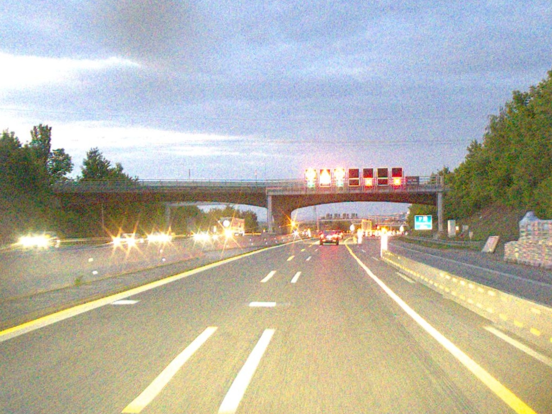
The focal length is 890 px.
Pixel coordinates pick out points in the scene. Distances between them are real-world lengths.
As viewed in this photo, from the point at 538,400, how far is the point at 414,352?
10.7 ft

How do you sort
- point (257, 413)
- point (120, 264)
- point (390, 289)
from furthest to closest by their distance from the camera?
1. point (120, 264)
2. point (390, 289)
3. point (257, 413)

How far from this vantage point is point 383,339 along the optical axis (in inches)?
487

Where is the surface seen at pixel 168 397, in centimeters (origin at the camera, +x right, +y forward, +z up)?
(-98, 818, -167)

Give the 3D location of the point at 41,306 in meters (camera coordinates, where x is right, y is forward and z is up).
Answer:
(-4.34, 16.72, -1.77)

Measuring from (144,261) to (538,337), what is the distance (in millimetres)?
20980

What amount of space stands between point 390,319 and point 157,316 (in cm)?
407

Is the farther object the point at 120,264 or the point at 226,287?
the point at 120,264

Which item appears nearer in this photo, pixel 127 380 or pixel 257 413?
pixel 257 413

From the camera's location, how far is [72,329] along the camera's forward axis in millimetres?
13721

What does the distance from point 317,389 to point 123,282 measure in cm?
1663

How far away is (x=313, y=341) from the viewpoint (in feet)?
39.7

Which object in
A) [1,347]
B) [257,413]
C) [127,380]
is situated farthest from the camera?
[1,347]

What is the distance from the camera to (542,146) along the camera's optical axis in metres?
50.5

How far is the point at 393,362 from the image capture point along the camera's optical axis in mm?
10150

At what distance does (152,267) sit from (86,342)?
19.8 m

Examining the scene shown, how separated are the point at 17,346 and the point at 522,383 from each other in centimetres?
650

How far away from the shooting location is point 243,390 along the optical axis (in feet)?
27.9

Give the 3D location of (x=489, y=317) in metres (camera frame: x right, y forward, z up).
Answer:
(3.65, 14.94, -1.81)

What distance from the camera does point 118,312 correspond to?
16.4 metres

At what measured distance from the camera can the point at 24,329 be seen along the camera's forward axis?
44.4ft

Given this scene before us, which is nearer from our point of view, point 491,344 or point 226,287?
point 491,344

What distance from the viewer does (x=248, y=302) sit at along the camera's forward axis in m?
18.6
